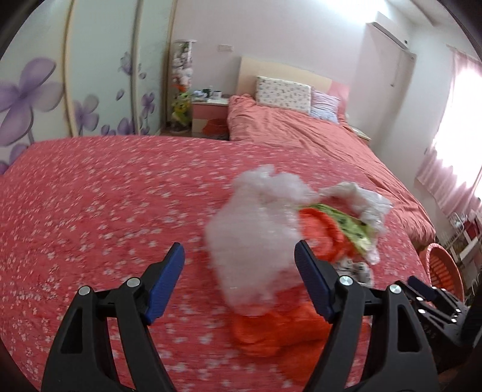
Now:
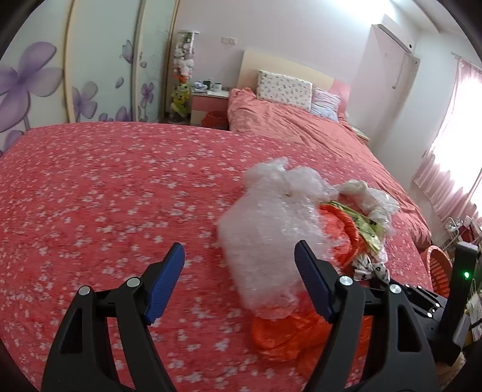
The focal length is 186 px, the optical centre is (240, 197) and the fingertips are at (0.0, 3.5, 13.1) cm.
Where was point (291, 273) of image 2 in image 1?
[268, 273]
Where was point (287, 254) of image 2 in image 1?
[265, 256]
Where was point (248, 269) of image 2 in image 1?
[231, 269]
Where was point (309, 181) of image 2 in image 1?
[289, 186]
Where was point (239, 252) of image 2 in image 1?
[224, 255]
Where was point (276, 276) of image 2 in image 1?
[255, 276]
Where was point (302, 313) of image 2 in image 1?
[283, 311]
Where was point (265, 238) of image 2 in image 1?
[246, 242]
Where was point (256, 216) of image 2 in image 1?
[238, 222]
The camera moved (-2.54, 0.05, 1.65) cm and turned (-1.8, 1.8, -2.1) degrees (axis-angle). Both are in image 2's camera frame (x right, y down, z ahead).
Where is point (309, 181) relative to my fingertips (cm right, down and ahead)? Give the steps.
Match in image 1: (289, 186)
Lens distortion: too large to triangulate
Depth ≈ 20.9 cm
Right of the camera ≈ 8.2 cm
Down from the camera ≈ -1.9 cm
From the fingertips = (right, down, depth) − fingertips = (8.2, -1.9, 20.9) − (0.0, 3.5, 13.1) = (8.2, -5.4, 7.8) cm
If I closed now, would that point be between the fingertips? no
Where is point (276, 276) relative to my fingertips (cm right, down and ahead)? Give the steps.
Match in image 1: (255, 276)
Lens distortion: too large to triangulate
Depth ≈ 14.3 cm
Right of the camera ≈ 3.1 cm
Down from the camera ≈ 6.5 cm
From the fingertips = (right, down, depth) − fingertips = (3.1, 6.5, 14.3) − (0.0, 3.5, 13.1) = (3.1, 3.0, 1.2) cm
If I closed now, would that point be between the fingertips? no
